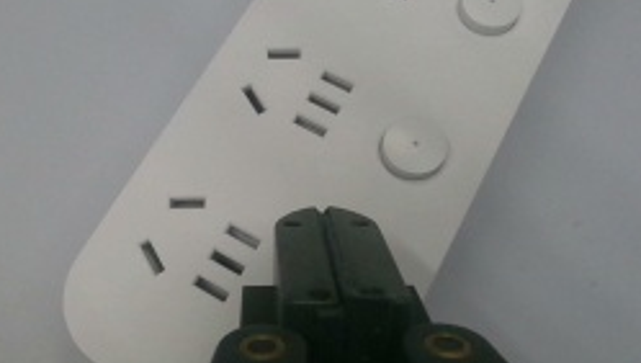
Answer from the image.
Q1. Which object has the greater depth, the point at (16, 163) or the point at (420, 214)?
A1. the point at (16, 163)

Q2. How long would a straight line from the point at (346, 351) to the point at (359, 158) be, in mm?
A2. about 58 millimetres

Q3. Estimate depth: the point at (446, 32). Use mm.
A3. about 137 millimetres

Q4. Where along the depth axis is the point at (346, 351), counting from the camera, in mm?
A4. about 72 millimetres

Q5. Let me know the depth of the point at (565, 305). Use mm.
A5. about 148 millimetres

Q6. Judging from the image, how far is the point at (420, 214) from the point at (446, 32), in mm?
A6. about 46 millimetres

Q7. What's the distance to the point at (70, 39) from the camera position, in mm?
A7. about 164 millimetres

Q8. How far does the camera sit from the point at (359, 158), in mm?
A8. about 123 millimetres

